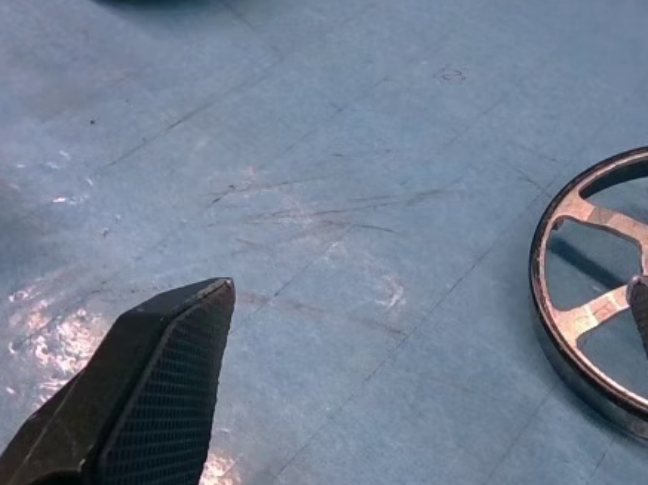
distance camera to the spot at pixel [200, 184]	19 centimeters
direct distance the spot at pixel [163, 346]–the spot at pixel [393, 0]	22 centimeters
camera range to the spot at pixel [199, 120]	21 centimeters
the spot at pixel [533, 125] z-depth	21 centimeters
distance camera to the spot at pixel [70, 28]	23 centimeters
